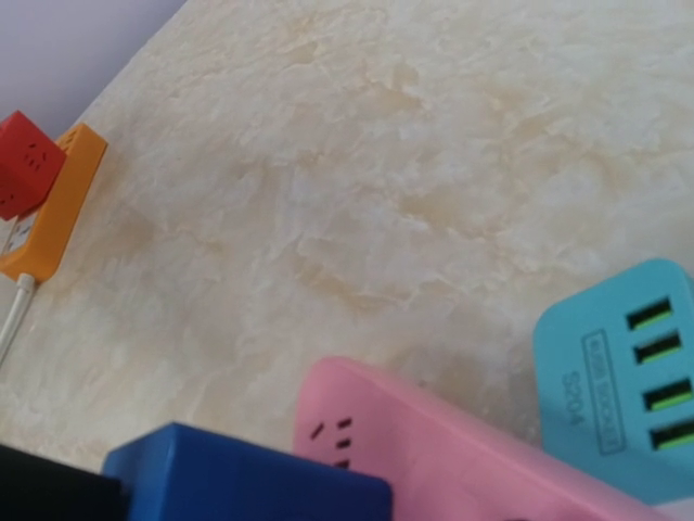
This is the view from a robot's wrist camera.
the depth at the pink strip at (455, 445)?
It's 121 mm away.
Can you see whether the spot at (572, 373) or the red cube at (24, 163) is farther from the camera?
The red cube at (24, 163) is deeper.
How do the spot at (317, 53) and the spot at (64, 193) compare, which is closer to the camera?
The spot at (317, 53) is in front.
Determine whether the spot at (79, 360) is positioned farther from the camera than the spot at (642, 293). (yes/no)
yes
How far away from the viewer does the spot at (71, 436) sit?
Around 287 mm.
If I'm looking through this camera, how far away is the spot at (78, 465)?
The spot at (78, 465) sits about 270 mm away.
